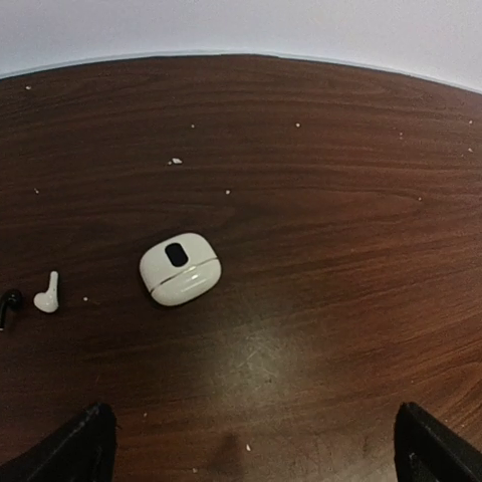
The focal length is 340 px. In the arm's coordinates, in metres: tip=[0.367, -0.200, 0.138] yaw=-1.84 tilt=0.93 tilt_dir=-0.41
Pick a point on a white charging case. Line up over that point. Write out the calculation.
White charging case: at (181, 266)
Going straight down, the gripper lands at: (216, 421)
Offset right in the picture: about -0.030 m
Offset up in the picture: about 0.098 m
Picture right, in the arm's axes = (cos(yaw), sin(yaw)) = (cos(-1.84), sin(-1.84)) = (-0.266, -0.964)
Picture up, in the arm's axes = (-sin(yaw), cos(yaw)) = (0.964, -0.266)
Move = offset right * picture right + offset up * picture up = -0.030 * (-0.266, -0.964) + 0.098 * (0.964, -0.266) = (0.102, 0.003) m
Target = tip + move = (0.367, -0.200) + (0.102, 0.003) = (0.469, -0.197) m
Length of the move = sqrt(0.102^2 + 0.003^2) = 0.102 m
Lined up before moving (within 0.02 m)? 0.102 >= 0.02, so no
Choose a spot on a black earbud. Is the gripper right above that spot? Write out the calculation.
Black earbud: at (12, 300)
Going straight down, the gripper lands at: (216, 421)
Offset right in the picture: about -0.151 m
Offset up in the picture: about 0.063 m
Picture right, in the arm's axes = (cos(yaw), sin(yaw)) = (cos(-1.84), sin(-1.84)) = (-0.266, -0.964)
Picture up, in the arm's axes = (-sin(yaw), cos(yaw)) = (0.964, -0.266)
Move = offset right * picture right + offset up * picture up = -0.151 * (-0.266, -0.964) + 0.063 * (0.964, -0.266) = (0.101, 0.129) m
Target = tip + move = (0.367, -0.200) + (0.101, 0.129) = (0.468, -0.071) m
Length of the move = sqrt(0.101^2 + 0.129^2) = 0.164 m
Lined up (within 0.02 m)? 0.164 >= 0.02, so no
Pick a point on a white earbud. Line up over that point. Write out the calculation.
White earbud: at (45, 301)
Going straight down, the gripper lands at: (216, 421)
Offset right in the picture: about -0.125 m
Offset up in the picture: about 0.067 m
Picture right, in the arm's axes = (cos(yaw), sin(yaw)) = (cos(-1.84), sin(-1.84)) = (-0.266, -0.964)
Picture up, in the arm's axes = (-sin(yaw), cos(yaw)) = (0.964, -0.266)
Move = offset right * picture right + offset up * picture up = -0.125 * (-0.266, -0.964) + 0.067 * (0.964, -0.266) = (0.098, 0.103) m
Target = tip + move = (0.367, -0.200) + (0.098, 0.103) = (0.465, -0.097) m
Length of the move = sqrt(0.098^2 + 0.103^2) = 0.142 m
Lined up before moving (within 0.02 m)? 0.142 >= 0.02, so no
